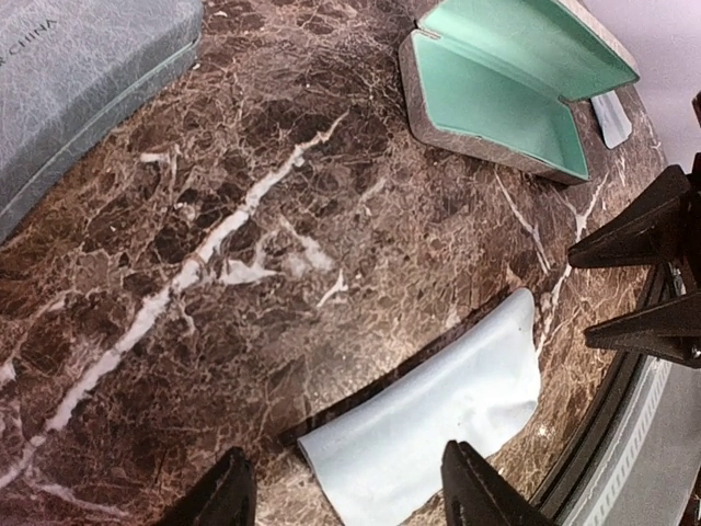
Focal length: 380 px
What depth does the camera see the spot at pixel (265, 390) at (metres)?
0.129 metres
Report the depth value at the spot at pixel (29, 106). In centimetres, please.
7.6 centimetres
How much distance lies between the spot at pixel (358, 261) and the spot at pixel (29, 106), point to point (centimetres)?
13.2 centimetres
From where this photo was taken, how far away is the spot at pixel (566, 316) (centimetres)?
21.5 centimetres
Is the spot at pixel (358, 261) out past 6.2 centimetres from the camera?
Yes
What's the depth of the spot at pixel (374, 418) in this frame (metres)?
0.134 metres
